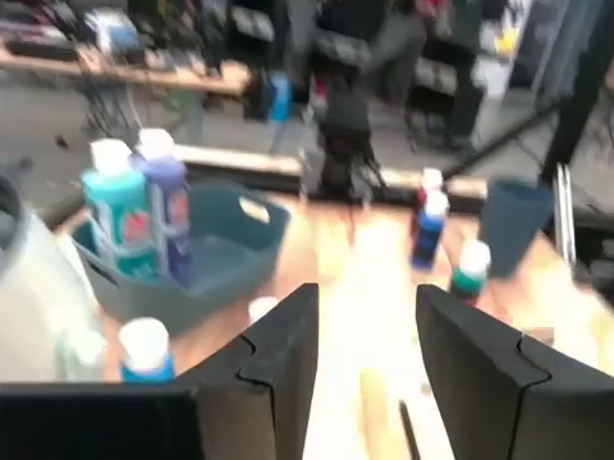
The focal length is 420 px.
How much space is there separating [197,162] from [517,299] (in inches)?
22.67

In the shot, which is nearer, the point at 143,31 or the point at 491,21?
the point at 143,31

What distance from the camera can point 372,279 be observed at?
1.717ft

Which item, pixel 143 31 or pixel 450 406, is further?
pixel 143 31

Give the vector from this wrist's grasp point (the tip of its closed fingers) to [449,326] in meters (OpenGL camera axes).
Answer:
(0.011, 0.001, 0.029)

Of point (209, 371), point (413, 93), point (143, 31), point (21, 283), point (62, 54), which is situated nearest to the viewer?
point (209, 371)

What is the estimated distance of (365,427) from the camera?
33.1cm

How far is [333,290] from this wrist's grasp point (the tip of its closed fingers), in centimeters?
38.9

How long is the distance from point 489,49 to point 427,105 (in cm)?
402.0

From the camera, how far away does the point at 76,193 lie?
2.043 ft

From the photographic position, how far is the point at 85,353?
238 millimetres

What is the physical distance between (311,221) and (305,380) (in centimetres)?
56.6

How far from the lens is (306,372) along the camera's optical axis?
0.09 meters

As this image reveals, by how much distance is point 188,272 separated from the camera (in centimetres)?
46.9

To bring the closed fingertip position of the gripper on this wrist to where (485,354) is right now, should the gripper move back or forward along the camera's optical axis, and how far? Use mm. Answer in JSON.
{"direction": "back", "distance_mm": 43}

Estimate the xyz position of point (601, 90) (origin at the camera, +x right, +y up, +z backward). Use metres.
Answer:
(0.451, 0.214, -0.602)

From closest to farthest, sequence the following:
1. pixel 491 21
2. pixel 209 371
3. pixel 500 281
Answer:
1. pixel 209 371
2. pixel 500 281
3. pixel 491 21

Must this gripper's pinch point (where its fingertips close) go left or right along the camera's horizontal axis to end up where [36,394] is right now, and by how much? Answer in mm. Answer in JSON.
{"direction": "left", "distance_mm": 40}

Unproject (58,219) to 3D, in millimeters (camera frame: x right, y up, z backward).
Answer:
(-328, 14, -564)

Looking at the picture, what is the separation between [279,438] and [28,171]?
3.22 m

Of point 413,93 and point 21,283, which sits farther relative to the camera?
point 413,93

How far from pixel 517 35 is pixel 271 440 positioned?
439.7 centimetres

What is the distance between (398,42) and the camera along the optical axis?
27.8 cm

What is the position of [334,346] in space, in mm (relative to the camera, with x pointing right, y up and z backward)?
(28, -117, -410)

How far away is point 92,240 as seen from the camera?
16.56 inches

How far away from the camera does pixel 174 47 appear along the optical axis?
2.15 metres

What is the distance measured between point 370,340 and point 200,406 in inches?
16.01
